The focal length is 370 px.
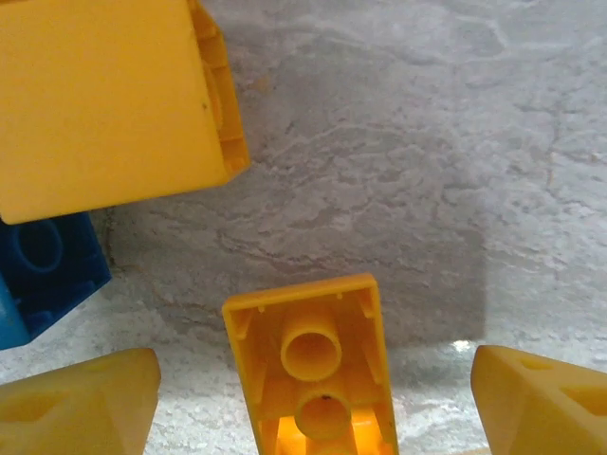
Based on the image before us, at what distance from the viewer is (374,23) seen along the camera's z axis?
0.274 ft

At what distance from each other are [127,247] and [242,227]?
30 mm

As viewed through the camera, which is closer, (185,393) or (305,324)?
(305,324)

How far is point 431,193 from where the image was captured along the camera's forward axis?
0.093 m

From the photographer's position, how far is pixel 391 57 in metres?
0.085

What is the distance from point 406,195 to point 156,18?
0.065 m

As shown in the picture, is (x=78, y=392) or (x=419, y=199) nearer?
(x=78, y=392)

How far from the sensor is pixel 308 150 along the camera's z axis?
0.295ft

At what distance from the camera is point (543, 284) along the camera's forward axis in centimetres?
10.0

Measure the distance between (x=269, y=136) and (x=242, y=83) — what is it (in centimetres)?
1.3

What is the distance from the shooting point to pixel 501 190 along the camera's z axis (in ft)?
0.307

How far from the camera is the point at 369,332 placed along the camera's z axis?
0.270 feet

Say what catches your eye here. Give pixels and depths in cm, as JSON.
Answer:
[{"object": "yellow lego", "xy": [308, 347], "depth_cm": 8.3}]

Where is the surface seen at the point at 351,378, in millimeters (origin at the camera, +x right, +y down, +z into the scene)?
(10, 35, 86)

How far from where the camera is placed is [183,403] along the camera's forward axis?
0.348 ft

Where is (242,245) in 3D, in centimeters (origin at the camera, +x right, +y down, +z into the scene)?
(-1.7, 0.4, 9.5)

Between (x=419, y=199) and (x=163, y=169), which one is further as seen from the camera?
(x=419, y=199)

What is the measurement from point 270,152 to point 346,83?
0.94 inches
